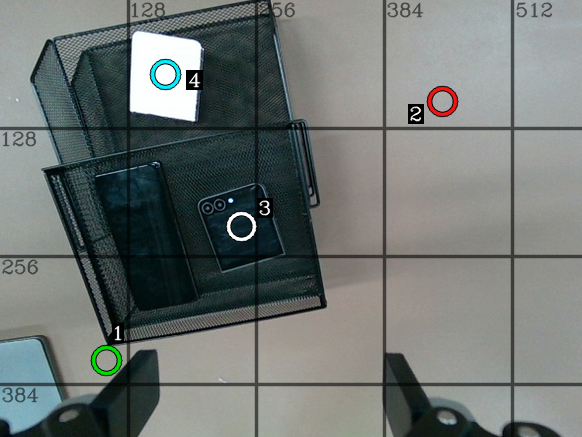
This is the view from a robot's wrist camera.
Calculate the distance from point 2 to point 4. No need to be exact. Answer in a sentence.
It's about 35 cm.

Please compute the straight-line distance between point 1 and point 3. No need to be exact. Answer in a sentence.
It's about 37 cm.

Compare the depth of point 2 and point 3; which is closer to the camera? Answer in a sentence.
Point 3 is closer to the camera.

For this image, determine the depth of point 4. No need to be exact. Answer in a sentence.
It's 42 cm away.

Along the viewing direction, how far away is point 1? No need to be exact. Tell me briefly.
Around 60 cm.

